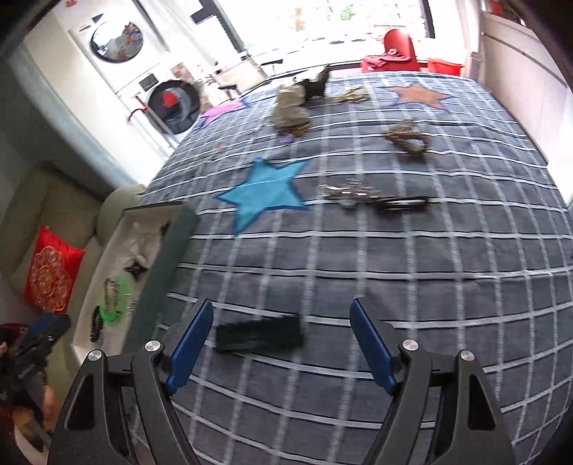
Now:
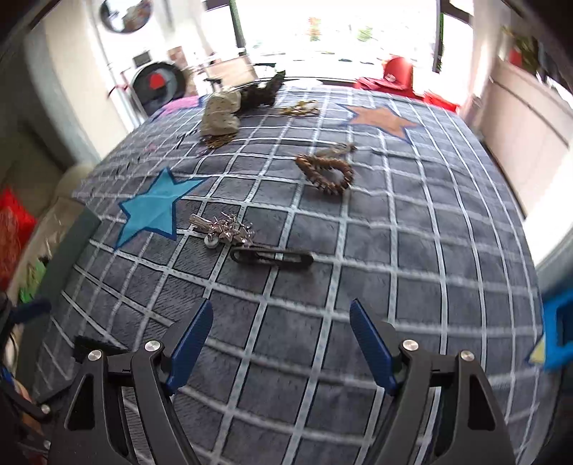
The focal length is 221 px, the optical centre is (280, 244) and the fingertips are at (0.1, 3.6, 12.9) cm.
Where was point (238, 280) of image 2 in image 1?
[381, 226]
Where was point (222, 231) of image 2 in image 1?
[354, 193]
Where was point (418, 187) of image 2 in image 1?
[468, 145]
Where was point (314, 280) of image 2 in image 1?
[433, 215]
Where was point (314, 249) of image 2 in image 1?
[425, 195]
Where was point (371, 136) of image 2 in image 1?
[421, 111]
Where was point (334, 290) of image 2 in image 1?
[449, 219]
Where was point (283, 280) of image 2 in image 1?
[412, 219]
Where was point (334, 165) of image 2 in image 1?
[412, 135]
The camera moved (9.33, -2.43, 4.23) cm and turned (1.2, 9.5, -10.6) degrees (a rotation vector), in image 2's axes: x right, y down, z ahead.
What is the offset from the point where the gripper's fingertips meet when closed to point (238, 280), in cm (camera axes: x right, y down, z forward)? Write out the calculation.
In image 1: (381, 226)
Lens distortion: too large to triangulate
Depth ≈ 15.5 cm
Right of the camera = (x - centre x) × depth / focal length = (238 - 280) × 15.5 / 221 = -2.9 cm
Down from the camera = (y - centre y) × depth / focal length = (280 - 244) × 15.5 / 221 = 2.5 cm
Offset = (right, down, depth) - fingertips = (-2.9, 2.5, 15.5) - (0.1, 3.6, 12.9) = (-3.0, -1.1, 2.6) cm
Between the fingers? no
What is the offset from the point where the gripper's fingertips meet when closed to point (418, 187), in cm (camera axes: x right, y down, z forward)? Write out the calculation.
In image 1: (468, 145)
Lens distortion: too large to triangulate
Depth ≈ 18.6 cm
Right of the camera ≈ 13.9 cm
Down from the camera ≈ -5.8 cm
Offset = (right, down, depth) - fingertips = (13.9, -5.8, 18.6) - (0.1, 3.6, 12.9) = (13.8, -9.4, 5.7) cm
Between the fingers? no
